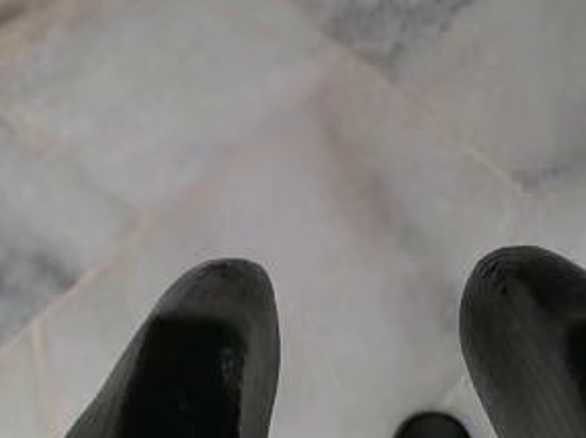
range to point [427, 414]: 656 millimetres
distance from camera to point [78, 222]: 721 millimetres
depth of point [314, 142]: 710 millimetres
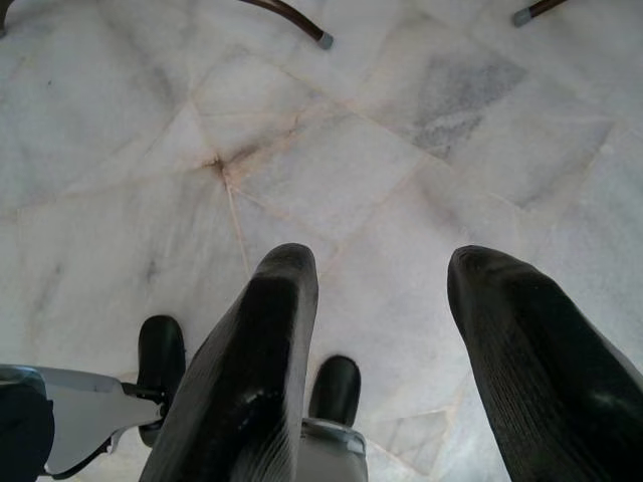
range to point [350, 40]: 770 millimetres
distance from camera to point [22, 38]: 840 millimetres
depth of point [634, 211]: 693 millimetres
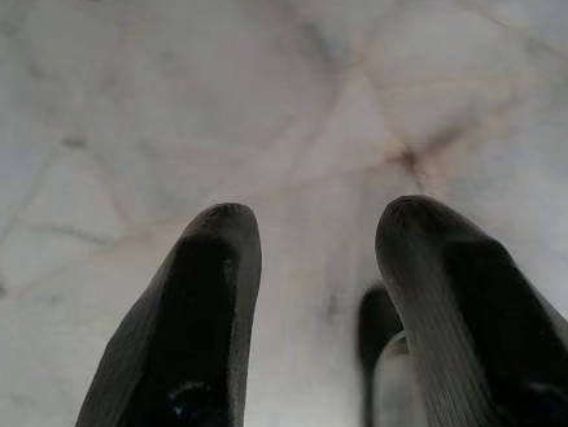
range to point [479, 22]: 690 millimetres
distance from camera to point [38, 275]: 750 millimetres
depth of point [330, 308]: 672 millimetres
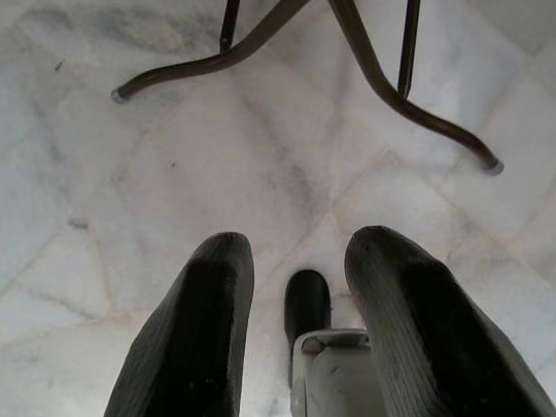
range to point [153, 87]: 725 millimetres
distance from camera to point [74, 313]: 663 millimetres
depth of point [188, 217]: 689 millimetres
